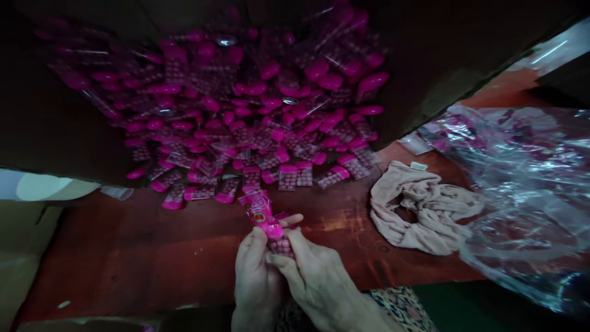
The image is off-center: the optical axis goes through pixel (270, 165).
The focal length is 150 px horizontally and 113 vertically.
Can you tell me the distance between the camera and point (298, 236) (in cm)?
17.7

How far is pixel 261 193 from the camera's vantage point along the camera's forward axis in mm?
194

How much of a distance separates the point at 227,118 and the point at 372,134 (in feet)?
0.960

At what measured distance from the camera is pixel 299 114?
0.929 ft

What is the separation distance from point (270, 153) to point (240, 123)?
4.20 inches

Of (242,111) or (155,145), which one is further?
(155,145)

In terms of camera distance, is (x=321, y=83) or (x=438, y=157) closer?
(x=321, y=83)

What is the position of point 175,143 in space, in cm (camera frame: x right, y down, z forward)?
(-22.0, -6.7, 33.7)

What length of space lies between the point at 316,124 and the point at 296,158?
10.0cm

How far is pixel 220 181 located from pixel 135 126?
22.1 cm

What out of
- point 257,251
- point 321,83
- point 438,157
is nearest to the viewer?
point 257,251

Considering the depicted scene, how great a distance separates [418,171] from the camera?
0.917 feet

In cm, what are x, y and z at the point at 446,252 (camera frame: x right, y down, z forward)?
(25.8, 17.0, 21.2)

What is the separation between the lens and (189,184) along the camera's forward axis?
1.126 ft

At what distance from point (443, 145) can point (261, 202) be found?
1.290ft

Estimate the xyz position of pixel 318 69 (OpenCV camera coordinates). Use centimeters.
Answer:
(7.8, -20.8, 23.8)

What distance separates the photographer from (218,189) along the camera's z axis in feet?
1.066

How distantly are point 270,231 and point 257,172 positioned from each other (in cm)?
16.6

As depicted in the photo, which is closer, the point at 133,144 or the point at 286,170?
the point at 286,170

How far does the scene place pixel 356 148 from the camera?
0.309 metres

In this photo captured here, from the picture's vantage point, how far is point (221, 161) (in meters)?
0.319

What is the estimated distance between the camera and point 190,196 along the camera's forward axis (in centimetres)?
31.1

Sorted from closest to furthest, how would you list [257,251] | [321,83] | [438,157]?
[257,251] → [321,83] → [438,157]
